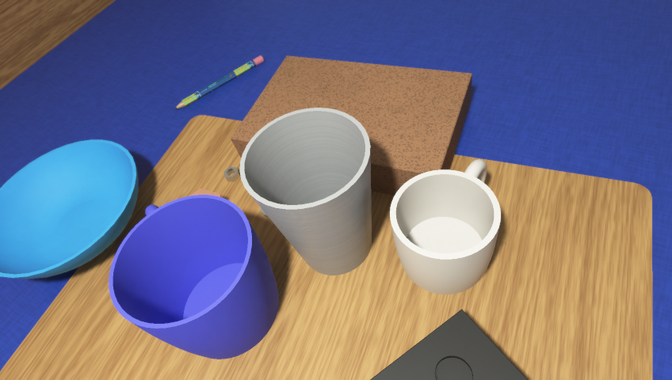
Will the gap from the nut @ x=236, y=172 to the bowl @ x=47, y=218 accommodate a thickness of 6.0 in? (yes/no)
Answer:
No.
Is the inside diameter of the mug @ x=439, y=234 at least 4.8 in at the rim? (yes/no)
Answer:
No.
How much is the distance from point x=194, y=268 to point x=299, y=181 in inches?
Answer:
4.3
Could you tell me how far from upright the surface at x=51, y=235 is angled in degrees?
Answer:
87
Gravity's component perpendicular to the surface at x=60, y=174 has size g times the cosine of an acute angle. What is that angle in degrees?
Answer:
52
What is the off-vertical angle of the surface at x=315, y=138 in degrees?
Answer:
7
